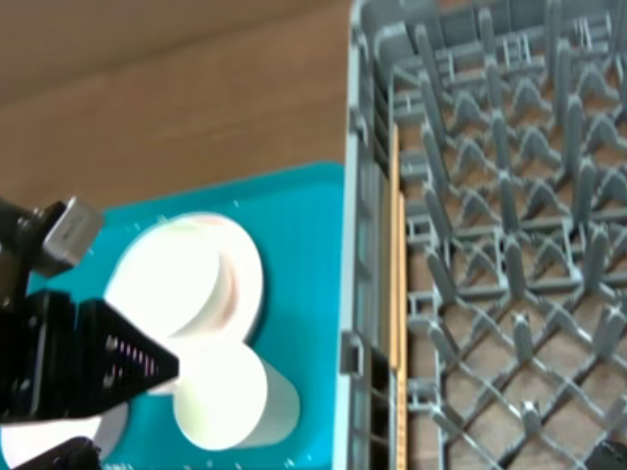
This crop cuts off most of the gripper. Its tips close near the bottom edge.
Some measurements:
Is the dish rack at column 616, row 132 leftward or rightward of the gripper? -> Pretty sure it's right.
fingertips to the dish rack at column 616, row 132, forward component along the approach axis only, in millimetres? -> The dish rack at column 616, row 132: 364mm.
